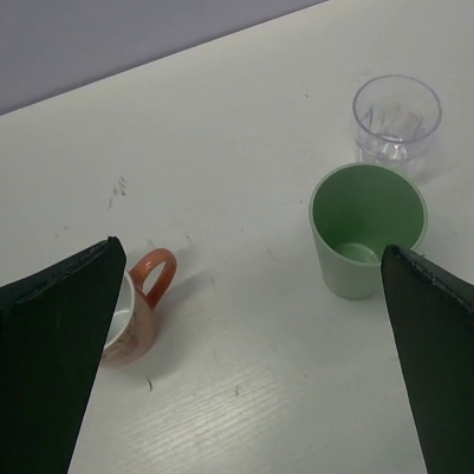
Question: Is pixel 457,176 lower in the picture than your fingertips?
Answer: No.

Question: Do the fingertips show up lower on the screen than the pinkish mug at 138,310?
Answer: No.

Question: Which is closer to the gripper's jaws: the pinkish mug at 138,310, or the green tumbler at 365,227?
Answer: The pinkish mug.

